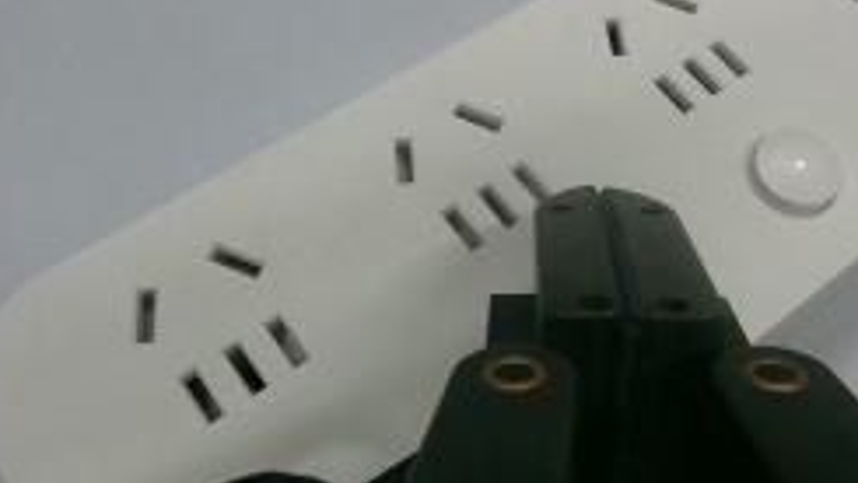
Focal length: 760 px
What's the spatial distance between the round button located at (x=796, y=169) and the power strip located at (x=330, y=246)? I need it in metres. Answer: 0.075
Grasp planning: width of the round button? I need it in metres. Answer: 0.016
